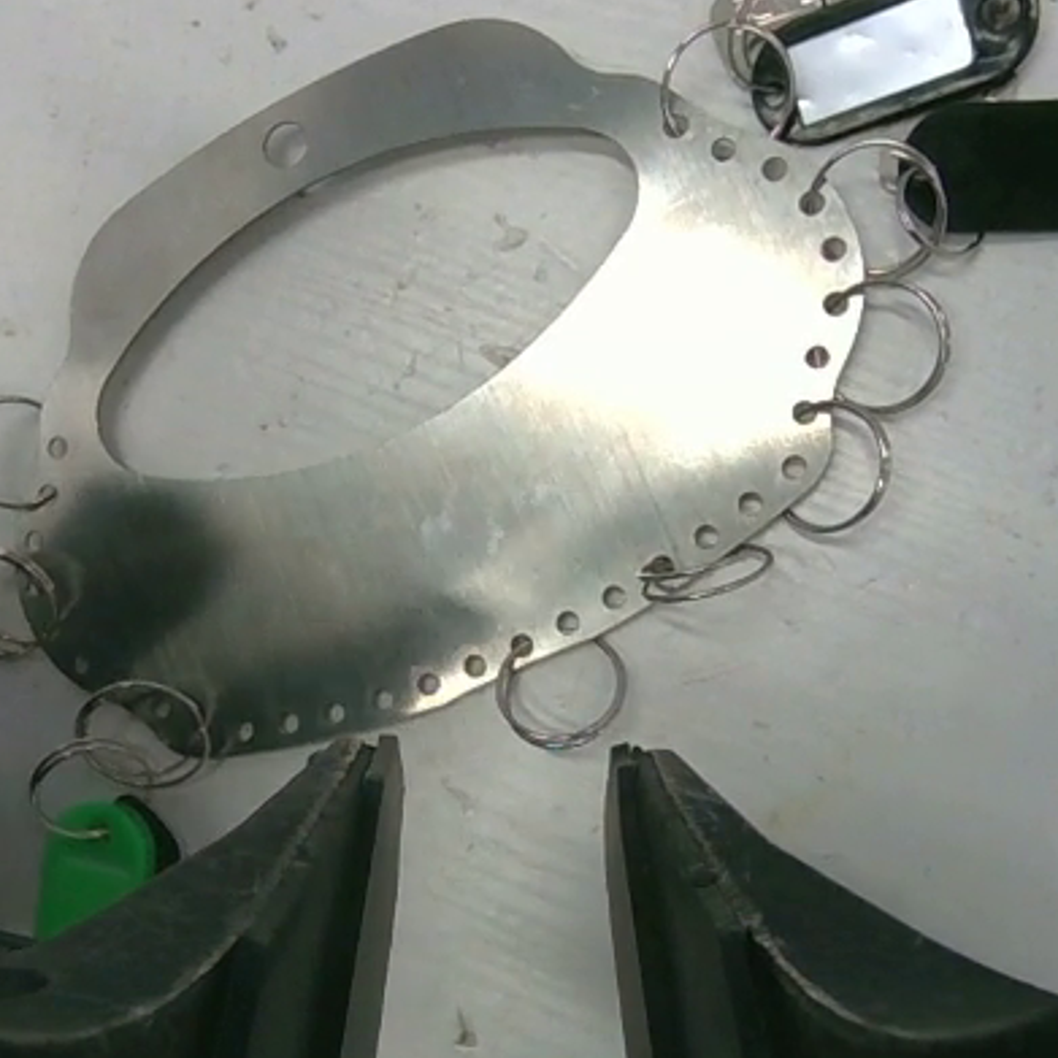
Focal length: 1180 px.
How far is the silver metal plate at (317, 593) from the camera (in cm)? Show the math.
True size ≈ 12.2 cm
Edges: (296, 96), (547, 657)
Apparent size = √((547 - 296)² + (657 - 96)²) = 615 px
Distance from the camera = focal length · true size / apparent size = 1180 · 12.2 / 615 = 23.4 cm
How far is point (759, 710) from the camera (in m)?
0.21
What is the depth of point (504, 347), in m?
0.22
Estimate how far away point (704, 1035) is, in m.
0.09
